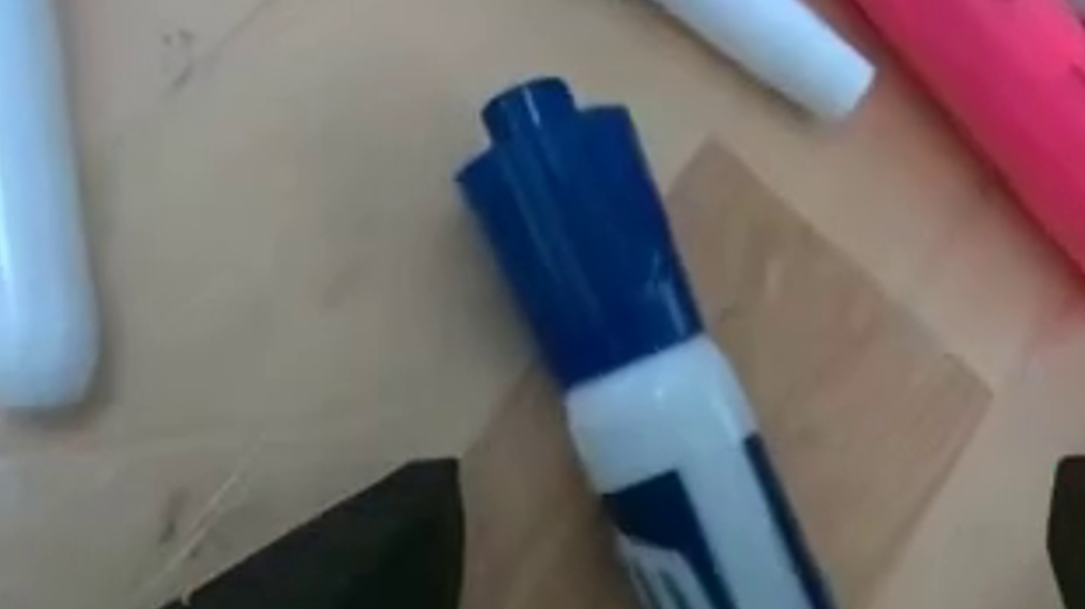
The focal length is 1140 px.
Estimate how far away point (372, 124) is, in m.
0.112
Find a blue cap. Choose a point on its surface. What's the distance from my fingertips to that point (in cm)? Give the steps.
Where the fingertips would meet: at (770, 516), depth ≈ 11.0 cm
Blue cap: at (586, 257), depth ≈ 10.0 cm
Forward = object depth − fingertip depth = 10.0 − 11.0 = -1.0 cm
Right of the fingertips ≈ -1.7 cm
Down from the fingertips ≈ -2.4 cm
Distance = √(forward² + right² + down²) = √((-1.0)² + (-1.7)² + (-2.4)²) = 3.1 cm
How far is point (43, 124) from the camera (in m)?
0.093
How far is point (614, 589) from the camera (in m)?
0.113
